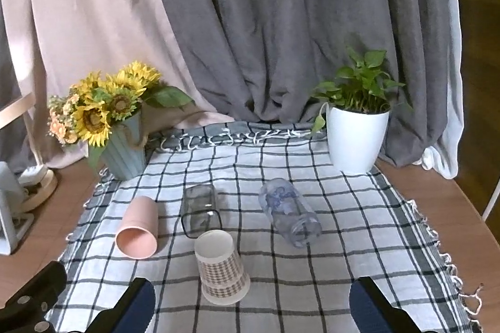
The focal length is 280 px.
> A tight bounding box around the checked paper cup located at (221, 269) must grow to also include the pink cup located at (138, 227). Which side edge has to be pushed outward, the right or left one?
Left.
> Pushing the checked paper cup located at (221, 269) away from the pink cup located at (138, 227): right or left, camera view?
Right.
